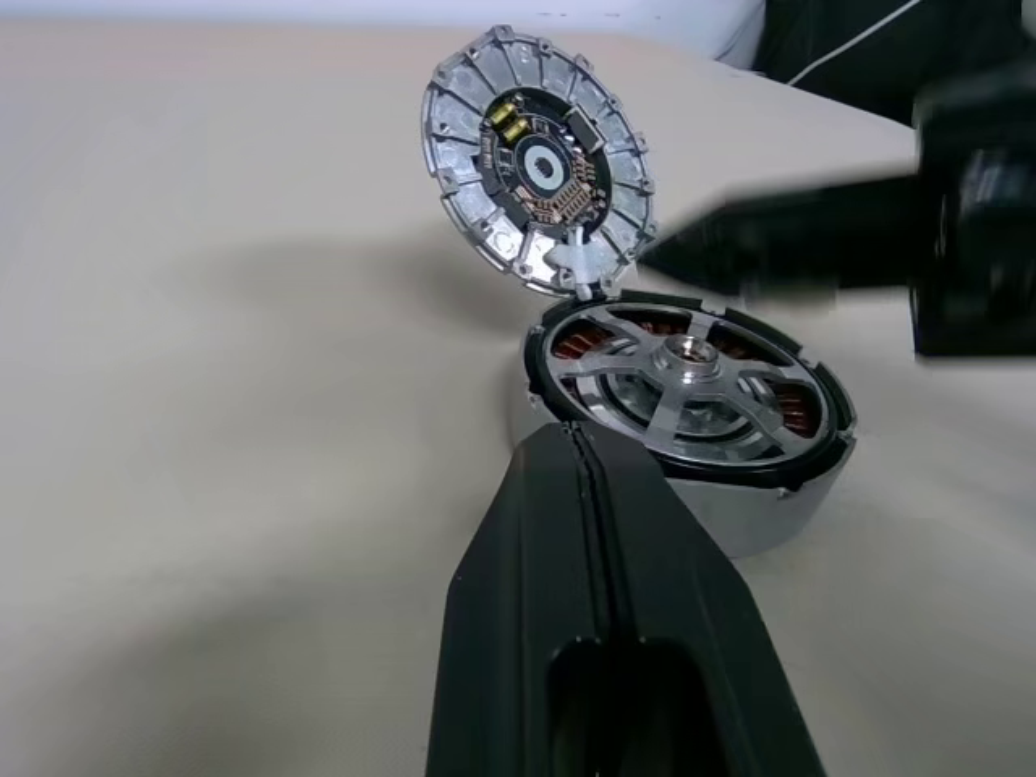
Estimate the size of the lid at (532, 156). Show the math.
Actual span ≈ 8.8 cm
Opposite edges: (461, 51), (616, 280)
Span in the image = √((616 - 461)² + (280 - 51)²) = 277 px
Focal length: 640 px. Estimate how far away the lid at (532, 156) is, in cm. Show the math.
Depth = focal length · actual span / span in the image = 640 · 8.8 / 277 = 20.3 cm
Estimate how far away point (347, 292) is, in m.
0.23
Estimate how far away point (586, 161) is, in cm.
22.4
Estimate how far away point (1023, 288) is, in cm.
12.4
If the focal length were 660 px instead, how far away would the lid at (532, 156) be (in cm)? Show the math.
Depth = focal length · actual span / span in the image = 660 · 8.8 / 277 = 21.0 cm
